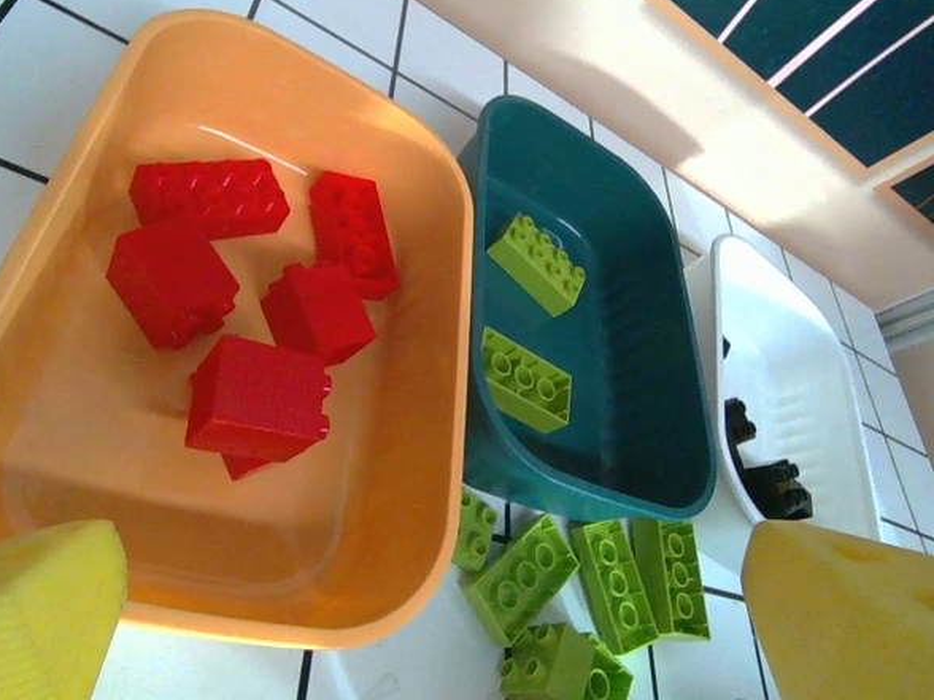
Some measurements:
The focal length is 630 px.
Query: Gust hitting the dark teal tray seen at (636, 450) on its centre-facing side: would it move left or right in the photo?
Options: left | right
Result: right
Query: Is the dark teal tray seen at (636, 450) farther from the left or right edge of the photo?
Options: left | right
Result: left
